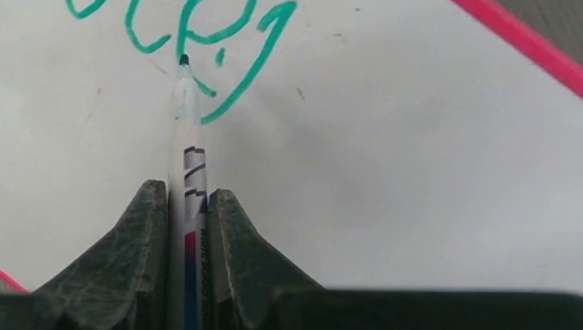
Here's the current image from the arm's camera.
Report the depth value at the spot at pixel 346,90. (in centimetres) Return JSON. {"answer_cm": 20}
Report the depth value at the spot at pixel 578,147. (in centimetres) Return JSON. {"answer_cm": 18}
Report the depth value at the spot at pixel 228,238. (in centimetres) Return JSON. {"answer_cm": 11}
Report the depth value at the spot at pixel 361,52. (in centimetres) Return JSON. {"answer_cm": 19}
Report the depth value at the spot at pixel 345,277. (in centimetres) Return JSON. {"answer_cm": 24}
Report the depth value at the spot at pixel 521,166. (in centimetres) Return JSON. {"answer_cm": 19}
